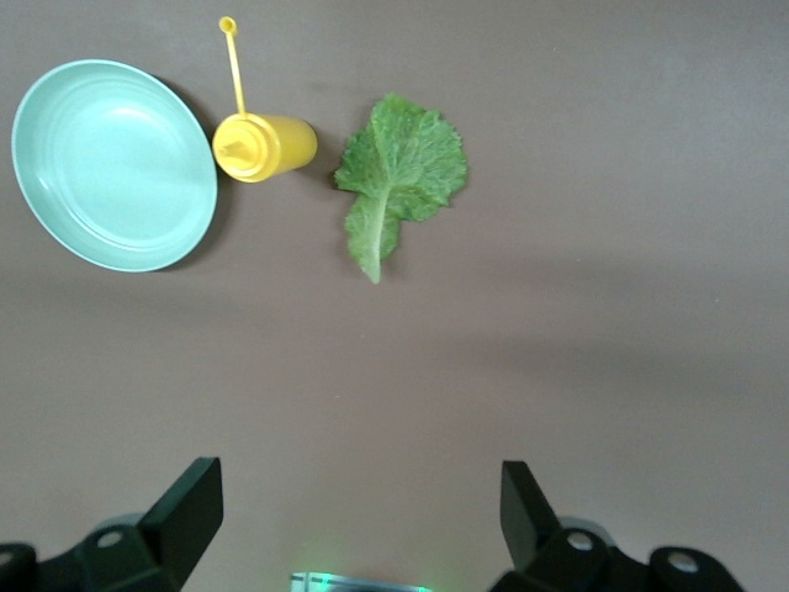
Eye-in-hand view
tool tip to the yellow squeeze bottle:
245 mm
side offset from the gripper to the green lettuce leaf:
19 mm to the right
the green lettuce leaf forward offset from the jaw tips along the approach axis:
308 mm
